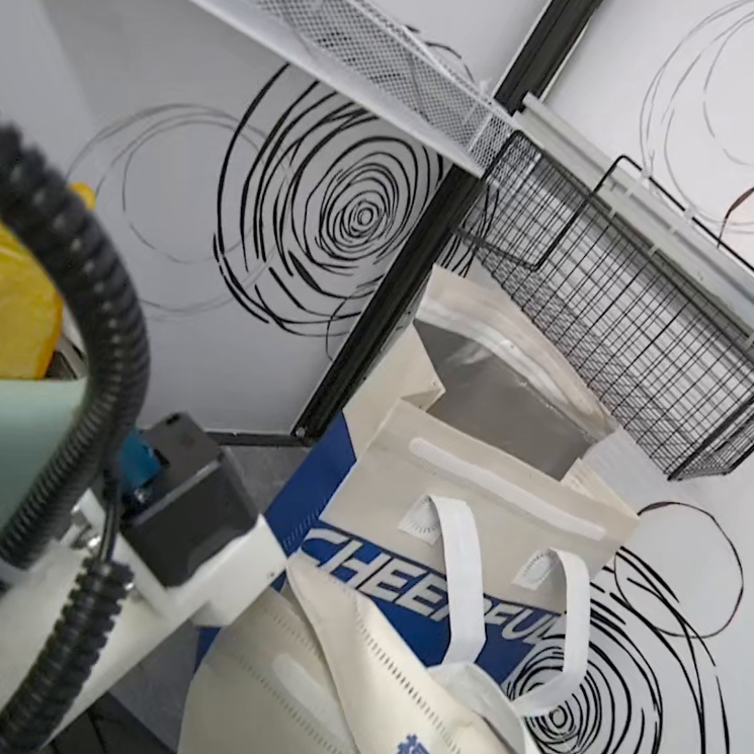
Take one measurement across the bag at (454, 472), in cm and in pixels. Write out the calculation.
True size ≈ 18.4 cm
Opposite edges: (354, 395), (590, 576)
Size in the image = √((590 − 354)² + (576 − 395)²) = 297 px
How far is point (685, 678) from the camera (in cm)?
63.4
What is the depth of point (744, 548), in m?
0.605
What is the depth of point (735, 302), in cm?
56.2
